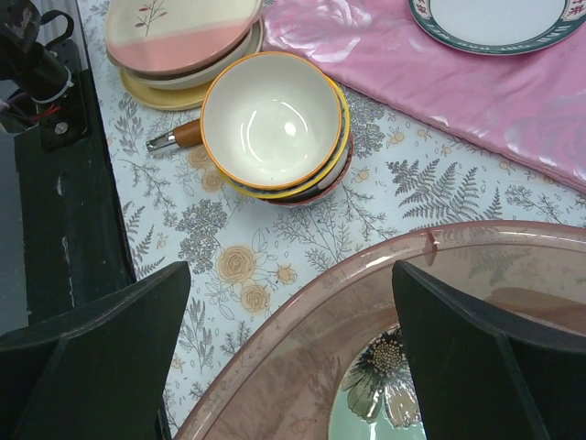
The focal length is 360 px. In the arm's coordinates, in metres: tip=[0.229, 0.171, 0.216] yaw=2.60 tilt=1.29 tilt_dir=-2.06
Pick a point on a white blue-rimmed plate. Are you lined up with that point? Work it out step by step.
White blue-rimmed plate: pixel (477, 27)
Going straight down, the gripper lands at: (304, 294)
Gap right in the picture ≈ 0.186 m
Gap up in the picture ≈ 0.336 m
Picture right, in the arm's axes = (cos(yaw), sin(yaw)) = (cos(2.60), sin(2.60)) = (-0.857, 0.516)
Picture up, in the arm's axes = (-sin(yaw), cos(yaw)) = (-0.516, -0.857)
Move = gap right × picture right + gap up × picture up = 0.186 × (-0.857, 0.516) + 0.336 × (-0.516, -0.857) = (-0.333, -0.192) m
Target = tip + move = (0.229, 0.171) + (-0.333, -0.192) = (-0.104, -0.021) m
Length of the move = √((-0.333)² + (-0.192)²) = 0.384 m
Lined up (within 0.02 m)? 0.384 ≥ 0.02, so no
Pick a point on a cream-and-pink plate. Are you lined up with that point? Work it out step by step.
Cream-and-pink plate: pixel (157, 37)
Going straight down, the gripper lands at: (304, 294)
Gap right in the picture ≈ -0.194 m
Gap up in the picture ≈ 0.344 m
Picture right, in the arm's axes = (cos(yaw), sin(yaw)) = (cos(2.60), sin(2.60)) = (-0.857, 0.516)
Picture up, in the arm's axes = (-sin(yaw), cos(yaw)) = (-0.516, -0.857)
Move = gap right × picture right + gap up × picture up = -0.194 × (-0.857, 0.516) + 0.344 × (-0.516, -0.857) = (-0.011, -0.395) m
Target = tip + move = (0.229, 0.171) + (-0.011, -0.395) = (0.218, -0.224) m
Length of the move = √((-0.011)² + (-0.395)²) = 0.395 m
Lined up (within 0.02 m)? 0.395 ≥ 0.02, so no
